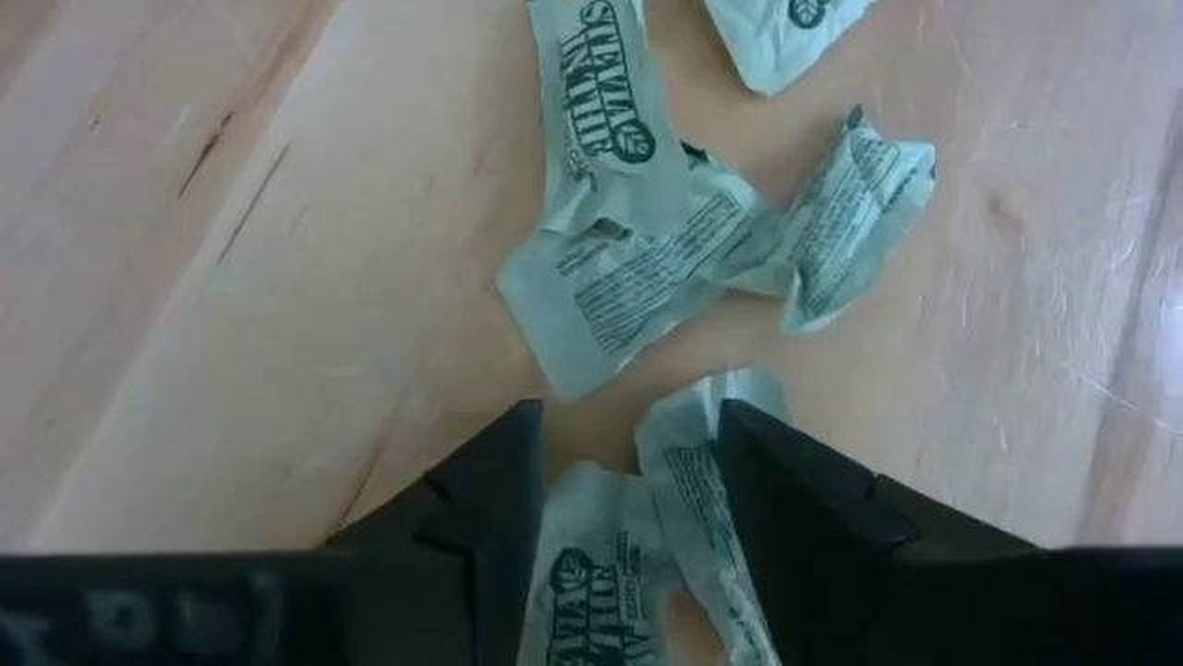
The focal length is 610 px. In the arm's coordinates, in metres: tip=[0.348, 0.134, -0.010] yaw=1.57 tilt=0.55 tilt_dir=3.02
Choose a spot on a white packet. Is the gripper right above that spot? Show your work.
White packet: pixel (679, 426)
Where the gripper would land: (644, 433)
Gap right in the image ≈ 0.006 m
Gap up in the image ≈ 0.001 m
Image right, in the arm's axes = (cos(yaw), sin(yaw)) = (cos(1.57), sin(1.57)) = (0.001, 1.000)
Image up, in the arm's axes = (-sin(yaw), cos(yaw)) = (-1.000, 0.001)
Move = gap right · image right + gap up · image up = 0.006 · (0.001, 1.000) + 0.001 · (-1.000, 0.001) = (-0.001, 0.006) m
Target = tip + move = (0.348, 0.134) + (-0.001, 0.006) = (0.347, 0.140) m
Distance to move = √((-0.001)² + 0.006²) = 0.006 m
Lined up (within 0.02 m)? 0.006 < 0.02, so yes
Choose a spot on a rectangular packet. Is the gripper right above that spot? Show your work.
Rectangular packet: pixel (618, 176)
Where the gripper would land: (644, 433)
Gap right in the image ≈ -0.006 m
Gap up in the image ≈ 0.044 m
Image right, in the arm's axes = (cos(yaw), sin(yaw)) = (cos(1.57), sin(1.57)) = (0.001, 1.000)
Image up, in the arm's axes = (-sin(yaw), cos(yaw)) = (-1.000, 0.001)
Move = gap right · image right + gap up · image up = -0.006 · (0.001, 1.000) + 0.044 · (-1.000, 0.001) = (-0.044, -0.006) m
Target = tip + move = (0.348, 0.134) + (-0.044, -0.006) = (0.304, 0.128) m
Distance to move = √((-0.044)² + (-0.006)²) = 0.044 m
Lined up (within 0.02 m)? 0.044 ≥ 0.02, so no
